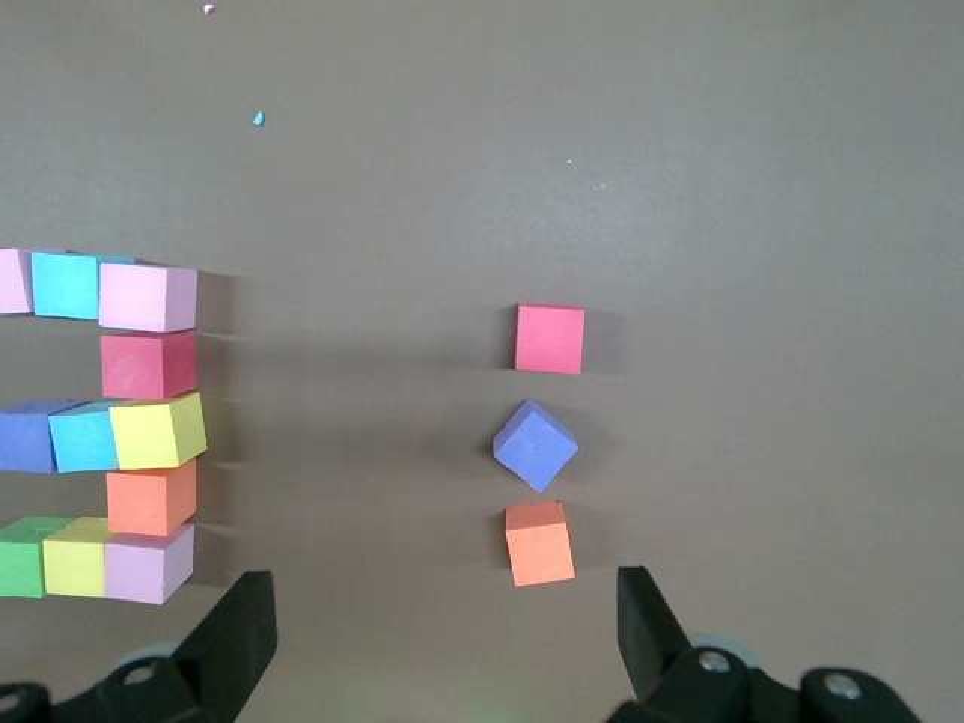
the pink block at (550, 330) height off gripper centerline, wrist view: up 4.7 centimeters
the light blue block at (533, 445) left-right relation to gripper: right
the pink block at (550, 330) horizontal side vs hand: right
tool tip to the pink block at (550, 330) along axis: 37.5 centimeters
